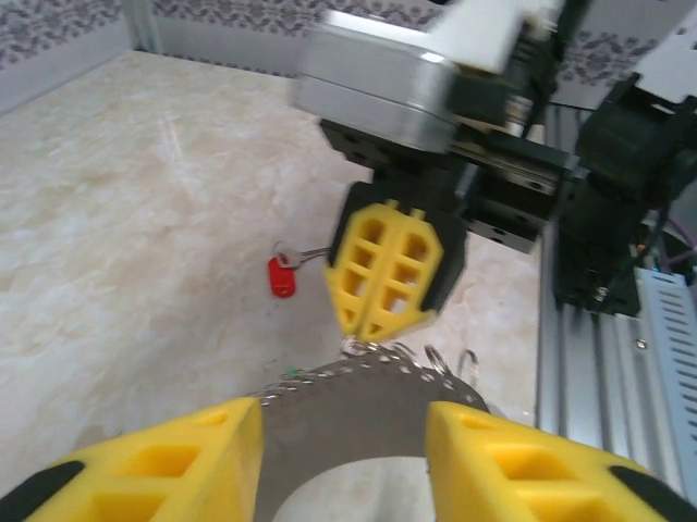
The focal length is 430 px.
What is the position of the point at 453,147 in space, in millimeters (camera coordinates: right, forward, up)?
(44, 169, 46)

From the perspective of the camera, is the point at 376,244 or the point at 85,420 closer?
the point at 376,244

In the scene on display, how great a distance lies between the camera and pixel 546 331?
357 mm

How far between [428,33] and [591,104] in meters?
0.669

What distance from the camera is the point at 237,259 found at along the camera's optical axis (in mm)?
404

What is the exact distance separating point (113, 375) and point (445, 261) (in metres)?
0.272

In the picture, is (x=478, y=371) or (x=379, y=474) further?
(x=478, y=371)

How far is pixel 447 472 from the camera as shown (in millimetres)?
78

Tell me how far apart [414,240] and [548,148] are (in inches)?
2.34

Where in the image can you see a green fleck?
[291,373]

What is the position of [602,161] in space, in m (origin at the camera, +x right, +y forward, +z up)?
(0.216, 0.350, 0.085)

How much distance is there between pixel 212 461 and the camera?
66 mm

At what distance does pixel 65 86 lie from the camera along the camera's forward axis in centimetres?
64.6

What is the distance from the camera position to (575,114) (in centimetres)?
63.9

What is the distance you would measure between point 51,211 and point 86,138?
0.492 feet

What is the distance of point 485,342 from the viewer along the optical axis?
1.141 ft

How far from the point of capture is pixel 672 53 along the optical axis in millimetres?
310

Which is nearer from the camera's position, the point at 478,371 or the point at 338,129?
the point at 338,129
